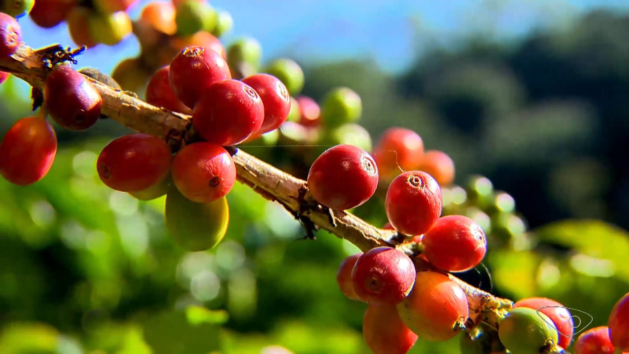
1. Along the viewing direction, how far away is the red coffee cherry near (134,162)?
~0.157 metres
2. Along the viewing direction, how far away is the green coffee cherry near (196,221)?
~0.175 metres
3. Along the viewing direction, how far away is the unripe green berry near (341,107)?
~0.248 metres
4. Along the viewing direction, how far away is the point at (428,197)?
~0.162 metres
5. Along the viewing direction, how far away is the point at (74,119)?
~0.156 metres
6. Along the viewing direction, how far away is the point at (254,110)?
~0.160 metres
